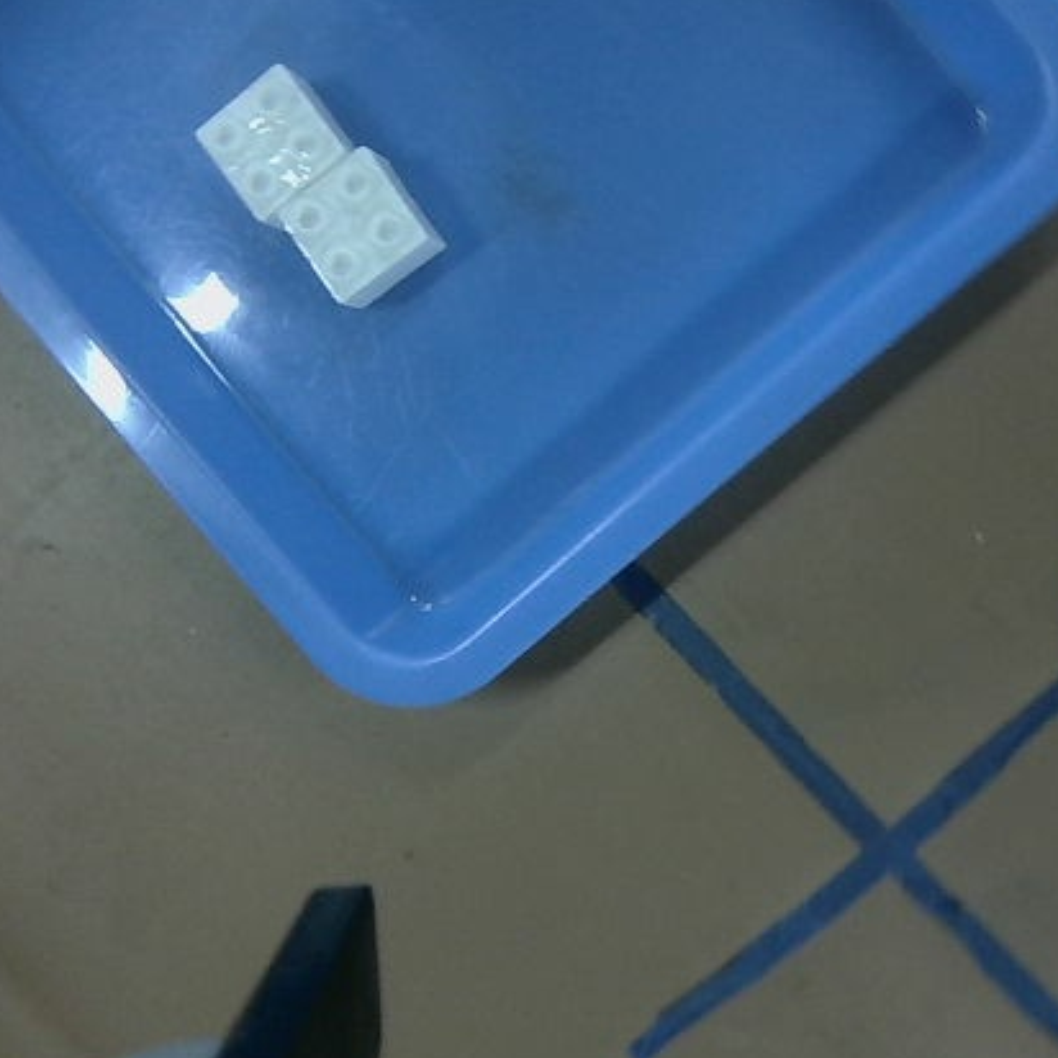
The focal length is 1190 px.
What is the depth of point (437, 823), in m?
0.361
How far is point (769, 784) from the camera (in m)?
0.350
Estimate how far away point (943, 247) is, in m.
0.303
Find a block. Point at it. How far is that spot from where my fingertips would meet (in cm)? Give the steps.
Where the fingertips would meet: pixel (734, 916), depth ≈ 16.0 cm
Block: pixel (358, 222), depth ≈ 33.2 cm
Ahead = object depth - fingertip depth = 33.2 - 16.0 = 17.2 cm
Right of the fingertips ≈ -9.4 cm
Down from the fingertips ≈ -12.9 cm
Distance = √(ahead² + right² + down²) = √(17.2² + (-9.4)² + (-12.9)²) = 23.5 cm
